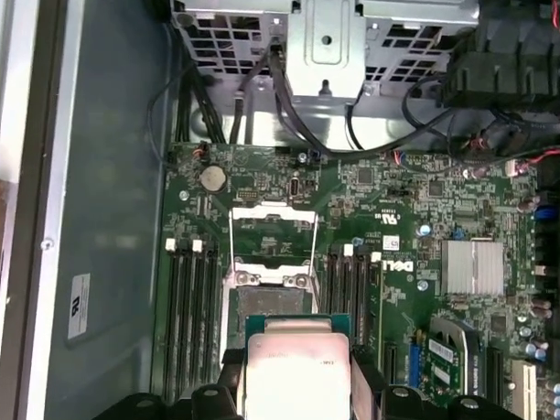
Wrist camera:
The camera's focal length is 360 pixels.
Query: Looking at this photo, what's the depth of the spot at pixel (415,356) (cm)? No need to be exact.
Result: That's 27 cm.
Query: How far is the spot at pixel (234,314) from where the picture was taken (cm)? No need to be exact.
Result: Roughly 28 cm.
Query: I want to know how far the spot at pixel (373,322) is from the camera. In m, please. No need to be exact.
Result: Depth: 0.28 m.
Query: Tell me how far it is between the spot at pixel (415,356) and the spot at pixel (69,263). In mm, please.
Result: I'd say 245 mm.
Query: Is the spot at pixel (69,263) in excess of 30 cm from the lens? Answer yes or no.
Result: no
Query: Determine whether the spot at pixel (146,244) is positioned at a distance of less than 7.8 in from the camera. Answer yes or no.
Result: no
